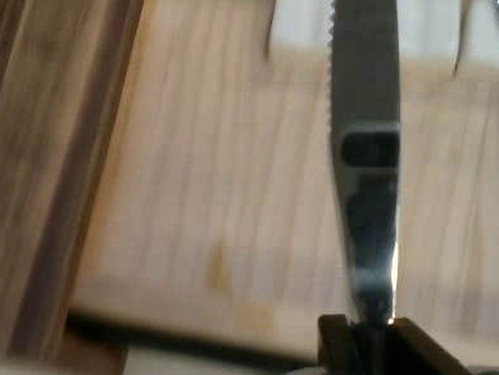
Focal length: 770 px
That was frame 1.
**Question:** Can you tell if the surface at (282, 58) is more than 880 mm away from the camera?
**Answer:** no

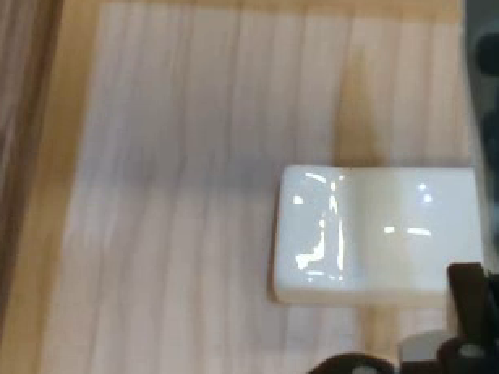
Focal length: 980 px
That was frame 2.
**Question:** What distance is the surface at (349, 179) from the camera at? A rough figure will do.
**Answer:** I'd say 316 mm.

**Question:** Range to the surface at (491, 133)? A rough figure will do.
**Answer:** 168 mm from the camera.

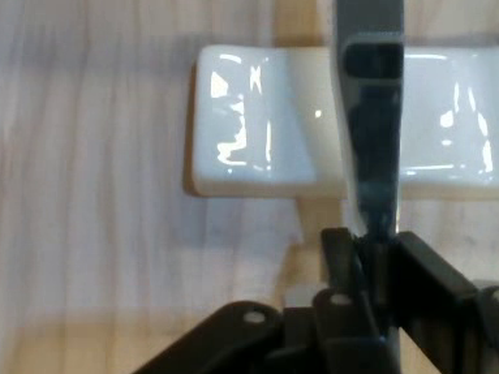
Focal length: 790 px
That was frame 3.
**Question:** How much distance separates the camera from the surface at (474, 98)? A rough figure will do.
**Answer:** I'd estimate 226 mm.

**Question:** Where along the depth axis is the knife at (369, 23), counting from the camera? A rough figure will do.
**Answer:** Close to 167 mm.

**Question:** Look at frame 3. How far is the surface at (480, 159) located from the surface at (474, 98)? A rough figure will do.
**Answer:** Approximately 18 mm.

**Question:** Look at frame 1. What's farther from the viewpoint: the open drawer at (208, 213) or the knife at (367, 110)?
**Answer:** The open drawer is farther.

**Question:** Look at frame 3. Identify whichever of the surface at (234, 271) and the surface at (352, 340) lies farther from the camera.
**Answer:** The surface at (234, 271) is the farther one.

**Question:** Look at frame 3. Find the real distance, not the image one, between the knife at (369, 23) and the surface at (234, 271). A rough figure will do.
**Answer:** Close to 99 mm.

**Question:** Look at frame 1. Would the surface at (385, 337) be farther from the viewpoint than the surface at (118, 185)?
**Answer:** no

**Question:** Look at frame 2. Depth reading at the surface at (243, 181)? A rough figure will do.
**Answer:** Approximately 339 mm.

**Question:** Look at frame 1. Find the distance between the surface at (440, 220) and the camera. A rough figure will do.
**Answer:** Estimated at 431 mm.

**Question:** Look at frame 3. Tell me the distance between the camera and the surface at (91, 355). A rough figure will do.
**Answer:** About 236 mm.

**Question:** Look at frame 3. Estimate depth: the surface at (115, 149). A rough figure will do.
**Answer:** I'd say 244 mm.

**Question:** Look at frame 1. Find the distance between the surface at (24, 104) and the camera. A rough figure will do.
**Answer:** The depth is 345 mm.

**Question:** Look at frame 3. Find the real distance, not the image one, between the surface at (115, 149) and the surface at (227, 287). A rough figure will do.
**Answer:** Roughly 55 mm in a straight line.

